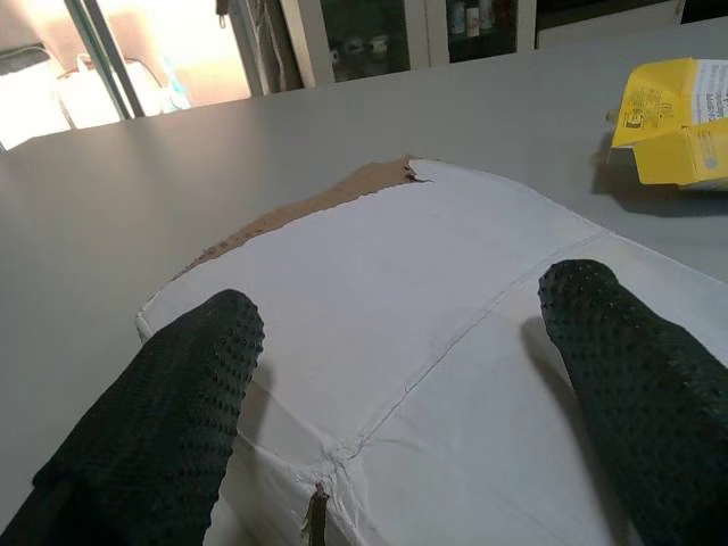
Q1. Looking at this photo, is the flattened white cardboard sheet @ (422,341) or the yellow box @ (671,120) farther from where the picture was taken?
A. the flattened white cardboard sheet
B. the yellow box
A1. B

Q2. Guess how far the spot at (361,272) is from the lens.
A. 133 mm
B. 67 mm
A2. A

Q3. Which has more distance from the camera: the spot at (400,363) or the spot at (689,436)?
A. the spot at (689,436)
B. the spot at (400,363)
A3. B

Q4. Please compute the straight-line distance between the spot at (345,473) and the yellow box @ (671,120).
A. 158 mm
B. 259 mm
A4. B

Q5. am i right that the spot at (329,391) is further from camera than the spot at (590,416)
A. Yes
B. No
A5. A

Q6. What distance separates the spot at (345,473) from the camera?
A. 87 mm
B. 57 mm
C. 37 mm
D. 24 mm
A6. A

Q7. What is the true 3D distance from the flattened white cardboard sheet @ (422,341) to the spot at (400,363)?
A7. 8 mm

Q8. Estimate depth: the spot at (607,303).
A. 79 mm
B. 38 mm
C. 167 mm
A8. A

